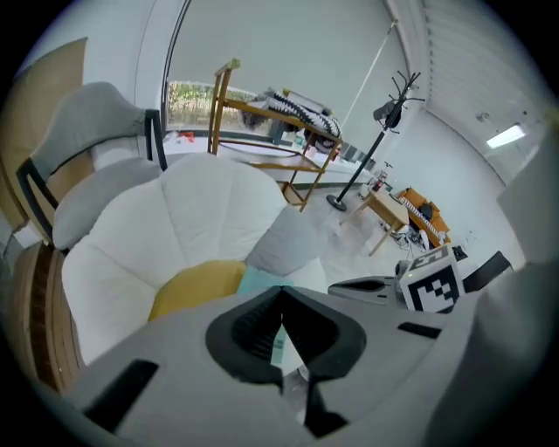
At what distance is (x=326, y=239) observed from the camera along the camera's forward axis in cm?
107.3

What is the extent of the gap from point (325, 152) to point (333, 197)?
35.45 inches

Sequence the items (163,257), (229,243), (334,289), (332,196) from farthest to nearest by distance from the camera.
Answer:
(332,196) → (229,243) → (163,257) → (334,289)

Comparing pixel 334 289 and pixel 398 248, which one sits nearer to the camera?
pixel 334 289

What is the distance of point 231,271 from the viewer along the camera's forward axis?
0.447m

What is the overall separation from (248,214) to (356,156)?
2.561m

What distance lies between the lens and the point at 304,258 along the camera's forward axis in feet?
1.677

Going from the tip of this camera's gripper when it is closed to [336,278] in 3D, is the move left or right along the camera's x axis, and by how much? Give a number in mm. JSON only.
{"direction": "right", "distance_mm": 389}

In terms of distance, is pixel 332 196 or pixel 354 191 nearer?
pixel 332 196

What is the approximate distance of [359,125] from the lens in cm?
139.3

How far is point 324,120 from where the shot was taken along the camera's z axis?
467mm

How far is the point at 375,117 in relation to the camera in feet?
2.978

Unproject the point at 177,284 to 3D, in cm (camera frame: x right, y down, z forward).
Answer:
(-32.9, 19.6, 33.9)

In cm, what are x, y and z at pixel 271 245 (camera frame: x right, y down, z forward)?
(-3.3, 8.5, 50.0)

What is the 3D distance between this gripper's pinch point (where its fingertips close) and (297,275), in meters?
0.406

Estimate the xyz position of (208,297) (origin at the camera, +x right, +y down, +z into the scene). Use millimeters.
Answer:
(-221, 229, 347)

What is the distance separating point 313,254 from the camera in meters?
0.534

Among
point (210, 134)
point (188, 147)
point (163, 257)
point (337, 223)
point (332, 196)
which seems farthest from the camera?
point (332, 196)

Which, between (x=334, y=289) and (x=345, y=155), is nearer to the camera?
(x=334, y=289)

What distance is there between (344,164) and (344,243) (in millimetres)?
1226

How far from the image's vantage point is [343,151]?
187.4cm

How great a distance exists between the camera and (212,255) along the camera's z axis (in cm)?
45.7

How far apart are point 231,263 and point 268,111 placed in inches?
22.96

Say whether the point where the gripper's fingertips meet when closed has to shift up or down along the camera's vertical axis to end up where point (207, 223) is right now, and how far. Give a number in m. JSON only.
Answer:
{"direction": "up", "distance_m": 0.055}

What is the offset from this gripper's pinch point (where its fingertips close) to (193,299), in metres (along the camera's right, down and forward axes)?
(-0.270, 0.176, 0.215)

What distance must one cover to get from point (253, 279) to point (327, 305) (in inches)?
14.31

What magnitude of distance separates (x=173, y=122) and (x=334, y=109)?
146.2 centimetres
